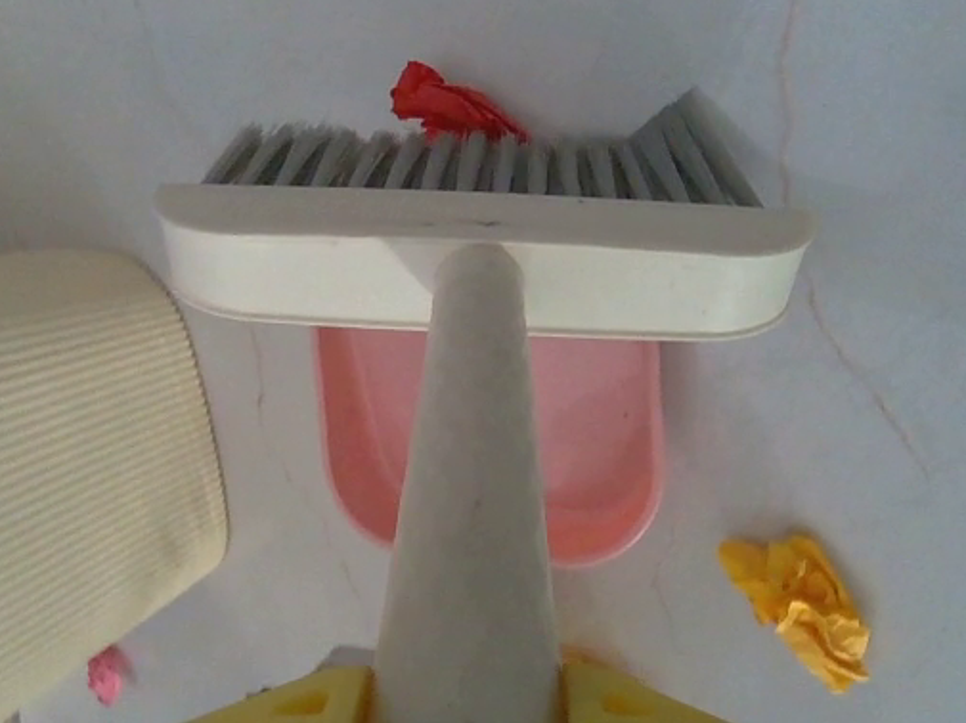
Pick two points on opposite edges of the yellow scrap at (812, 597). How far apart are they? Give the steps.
Real size ≈ 2.7 cm
Edges: (773, 625), (840, 578)
Size in pixels = √((840 - 773)² + (625 - 578)²) = 82 px
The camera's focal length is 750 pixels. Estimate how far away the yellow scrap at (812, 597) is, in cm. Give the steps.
Distance from the camera = focal length × real size / size in pixels = 750 × 2.7 / 82 = 24.7 cm
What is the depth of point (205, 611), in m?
0.48
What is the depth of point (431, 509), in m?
0.10
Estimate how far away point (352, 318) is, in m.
0.17
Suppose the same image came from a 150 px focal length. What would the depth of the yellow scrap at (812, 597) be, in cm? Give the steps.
Distance from the camera = focal length × real size / size in pixels = 150 × 2.7 / 82 = 4.9 cm
